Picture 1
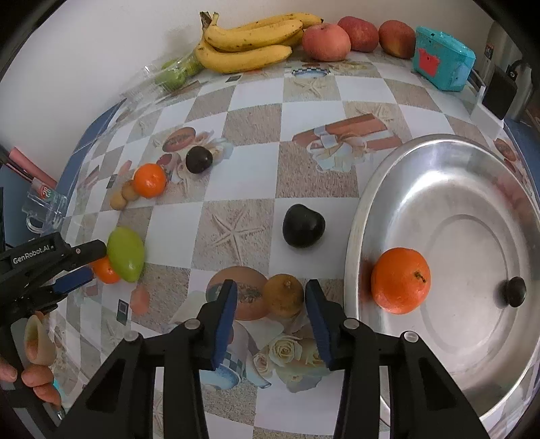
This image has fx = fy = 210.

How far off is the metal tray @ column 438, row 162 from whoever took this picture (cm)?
12
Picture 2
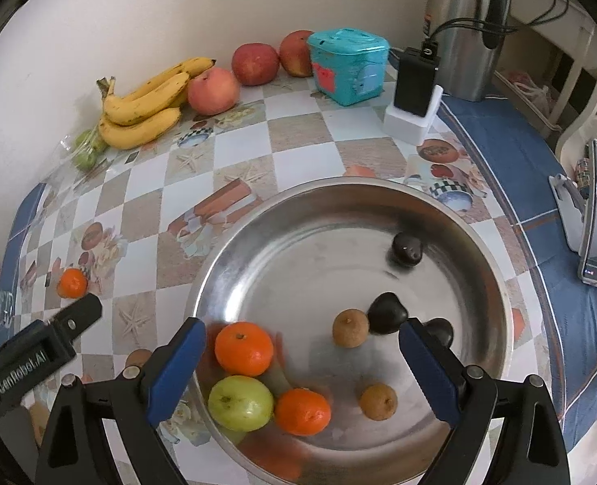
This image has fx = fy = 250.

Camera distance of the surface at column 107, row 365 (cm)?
18
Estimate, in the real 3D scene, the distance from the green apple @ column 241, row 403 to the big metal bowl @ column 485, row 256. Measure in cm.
19
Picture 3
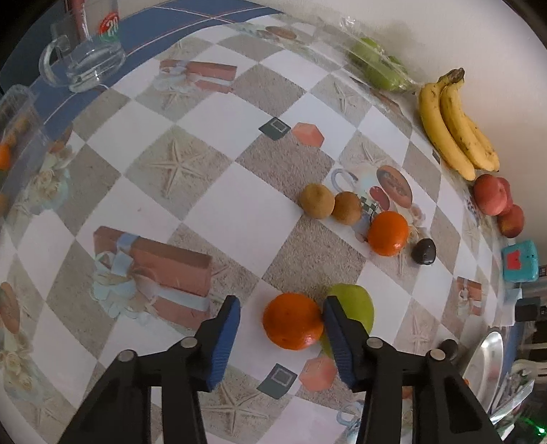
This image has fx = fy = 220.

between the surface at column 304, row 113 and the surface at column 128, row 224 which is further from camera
surface at column 304, row 113
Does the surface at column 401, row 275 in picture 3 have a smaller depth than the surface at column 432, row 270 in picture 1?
no
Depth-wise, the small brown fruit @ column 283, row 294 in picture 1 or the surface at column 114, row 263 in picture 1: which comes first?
small brown fruit @ column 283, row 294 in picture 1
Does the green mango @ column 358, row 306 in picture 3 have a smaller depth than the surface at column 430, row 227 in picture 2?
yes
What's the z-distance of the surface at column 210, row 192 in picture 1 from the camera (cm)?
18
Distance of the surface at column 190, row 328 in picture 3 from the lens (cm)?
12
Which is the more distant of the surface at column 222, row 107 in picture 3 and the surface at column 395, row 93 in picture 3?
surface at column 395, row 93 in picture 3
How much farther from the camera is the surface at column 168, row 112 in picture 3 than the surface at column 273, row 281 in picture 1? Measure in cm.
4
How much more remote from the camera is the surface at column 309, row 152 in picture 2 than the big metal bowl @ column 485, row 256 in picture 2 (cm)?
10
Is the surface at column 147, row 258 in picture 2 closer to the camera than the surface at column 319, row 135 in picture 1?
no
